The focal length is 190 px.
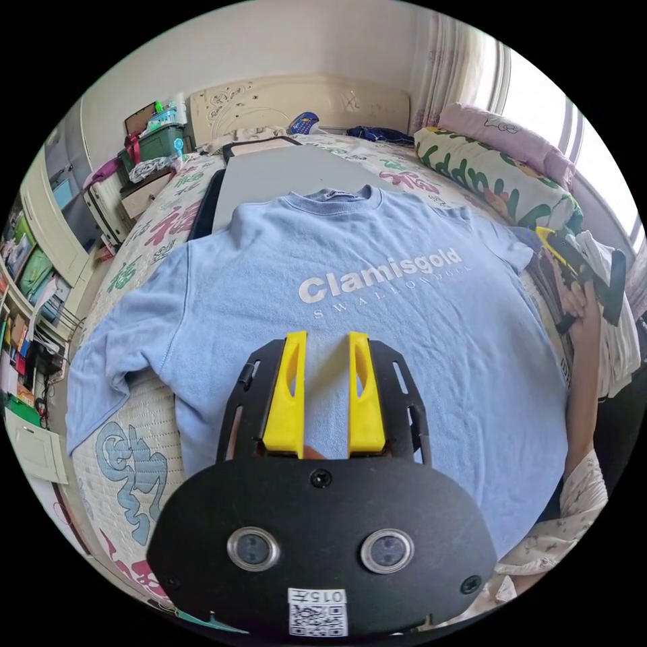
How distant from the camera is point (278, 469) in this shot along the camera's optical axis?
4.8cm

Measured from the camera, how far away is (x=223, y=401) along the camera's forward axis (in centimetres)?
15.3

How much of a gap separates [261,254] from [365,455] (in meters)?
0.26

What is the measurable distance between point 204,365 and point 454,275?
359 mm

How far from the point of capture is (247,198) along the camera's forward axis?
366mm

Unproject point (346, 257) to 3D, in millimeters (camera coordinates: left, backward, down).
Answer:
(-26, -247, -101)

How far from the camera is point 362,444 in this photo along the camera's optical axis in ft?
0.20

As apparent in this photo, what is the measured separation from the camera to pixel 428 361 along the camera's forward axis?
0.617 feet

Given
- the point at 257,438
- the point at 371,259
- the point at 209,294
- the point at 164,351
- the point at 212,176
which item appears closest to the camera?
the point at 257,438

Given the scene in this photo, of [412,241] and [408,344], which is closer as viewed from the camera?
[408,344]

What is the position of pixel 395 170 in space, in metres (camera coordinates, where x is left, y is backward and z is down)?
(-0.268, -0.552, -0.626)

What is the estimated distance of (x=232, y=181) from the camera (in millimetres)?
442

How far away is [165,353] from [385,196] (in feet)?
1.53

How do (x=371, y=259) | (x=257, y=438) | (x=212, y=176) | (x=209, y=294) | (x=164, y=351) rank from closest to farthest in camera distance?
(x=257, y=438) → (x=164, y=351) → (x=209, y=294) → (x=371, y=259) → (x=212, y=176)

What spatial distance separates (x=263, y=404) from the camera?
0.07m

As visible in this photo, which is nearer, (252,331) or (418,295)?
(252,331)

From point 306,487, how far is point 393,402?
5.0cm

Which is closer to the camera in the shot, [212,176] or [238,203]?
[238,203]

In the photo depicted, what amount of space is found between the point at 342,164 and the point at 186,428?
32.38 inches

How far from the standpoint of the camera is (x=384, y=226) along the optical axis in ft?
0.95

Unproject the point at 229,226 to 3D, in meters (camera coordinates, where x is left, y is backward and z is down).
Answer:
(0.175, -0.285, -0.187)

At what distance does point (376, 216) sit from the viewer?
0.987 ft

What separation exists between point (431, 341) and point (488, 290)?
7.13 inches
